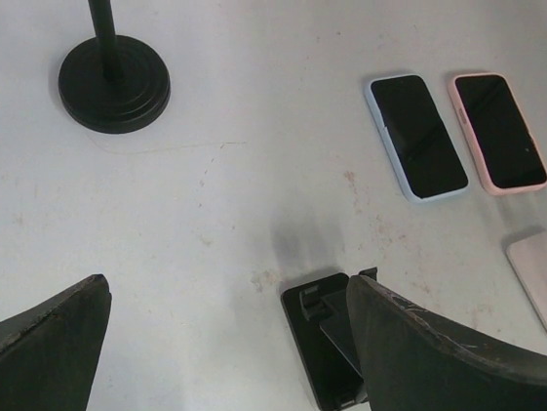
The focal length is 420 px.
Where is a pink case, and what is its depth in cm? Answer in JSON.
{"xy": [493, 189], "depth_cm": 45.0}
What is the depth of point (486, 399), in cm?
6.8
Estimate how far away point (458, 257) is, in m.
0.43
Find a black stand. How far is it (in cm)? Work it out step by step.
Pixel: (114, 80)
Edge pixels: (66, 110), (142, 42)
Apparent span = sqrt((142 - 66)^2 + (110 - 42)^2) = 102 px
Actual span ≈ 11.0 cm
Distance from the camera = focal length * actual span / apparent span = 420 * 11.0 / 102 = 45.3 cm
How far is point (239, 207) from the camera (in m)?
0.42
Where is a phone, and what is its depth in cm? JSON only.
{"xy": [496, 132], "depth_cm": 47.0}
